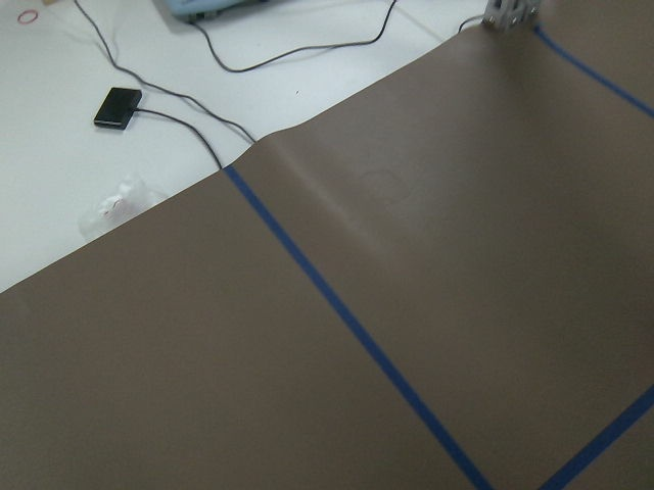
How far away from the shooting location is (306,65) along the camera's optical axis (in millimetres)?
688

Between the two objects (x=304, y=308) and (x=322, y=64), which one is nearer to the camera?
(x=304, y=308)

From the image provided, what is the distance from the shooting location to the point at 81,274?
17.82 inches

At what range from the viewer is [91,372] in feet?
1.32

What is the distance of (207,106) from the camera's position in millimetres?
636

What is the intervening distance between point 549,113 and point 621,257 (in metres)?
0.20

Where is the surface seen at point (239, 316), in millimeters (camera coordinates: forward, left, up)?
(428, 79, -63)

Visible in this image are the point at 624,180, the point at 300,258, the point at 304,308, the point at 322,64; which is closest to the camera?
the point at 304,308

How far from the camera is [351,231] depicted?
0.47 metres

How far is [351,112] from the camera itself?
1.858 feet

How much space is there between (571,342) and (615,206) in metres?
0.17

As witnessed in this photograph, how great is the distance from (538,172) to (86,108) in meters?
0.58

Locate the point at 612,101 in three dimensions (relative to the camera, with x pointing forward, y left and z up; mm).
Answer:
(571, -345, 176)

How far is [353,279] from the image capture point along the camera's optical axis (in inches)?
17.57

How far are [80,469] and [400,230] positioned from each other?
1.121 ft

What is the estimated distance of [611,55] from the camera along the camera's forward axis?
61.9 centimetres

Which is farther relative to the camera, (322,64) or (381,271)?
(322,64)

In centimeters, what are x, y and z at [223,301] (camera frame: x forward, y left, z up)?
(43.6, 9.5, -5.0)

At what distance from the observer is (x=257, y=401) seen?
387 mm

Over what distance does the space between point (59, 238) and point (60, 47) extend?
365mm

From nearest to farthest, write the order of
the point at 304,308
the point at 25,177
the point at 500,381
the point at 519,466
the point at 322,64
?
the point at 519,466
the point at 500,381
the point at 304,308
the point at 25,177
the point at 322,64

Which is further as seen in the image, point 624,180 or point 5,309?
point 624,180

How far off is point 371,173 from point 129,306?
27.8 centimetres
